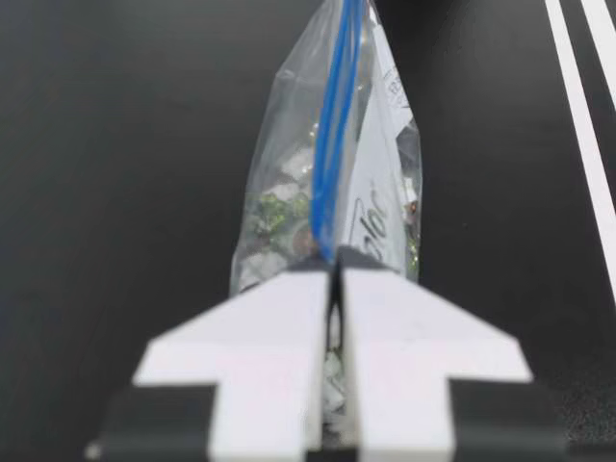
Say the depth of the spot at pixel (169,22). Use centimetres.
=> 39.4
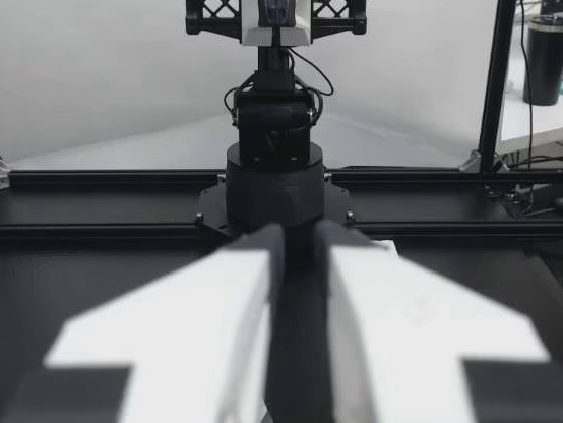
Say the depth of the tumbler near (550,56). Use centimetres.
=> 115.6
